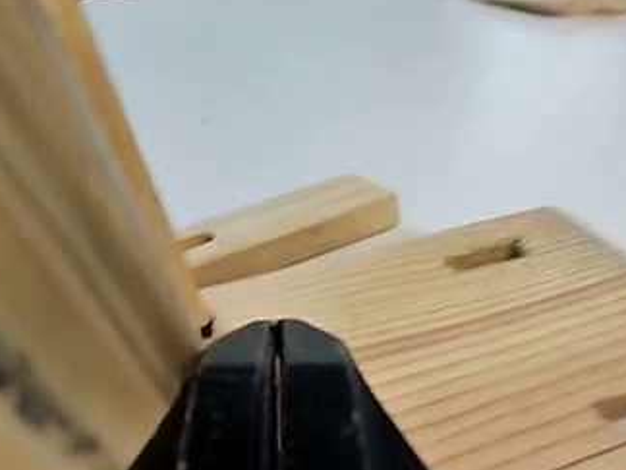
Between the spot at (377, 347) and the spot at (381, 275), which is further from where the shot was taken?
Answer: spot at (381, 275)
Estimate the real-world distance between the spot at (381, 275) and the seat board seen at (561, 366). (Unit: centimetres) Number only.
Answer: 7.3
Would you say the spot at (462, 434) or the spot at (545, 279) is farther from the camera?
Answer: spot at (545, 279)
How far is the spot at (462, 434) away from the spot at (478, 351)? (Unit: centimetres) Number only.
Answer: 3.5
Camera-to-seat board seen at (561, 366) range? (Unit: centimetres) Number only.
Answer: 18.5
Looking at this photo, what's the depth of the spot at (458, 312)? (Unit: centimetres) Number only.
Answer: 20.9
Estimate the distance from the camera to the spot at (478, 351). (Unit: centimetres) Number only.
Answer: 19.3
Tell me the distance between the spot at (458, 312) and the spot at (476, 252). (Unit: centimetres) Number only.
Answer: 4.0
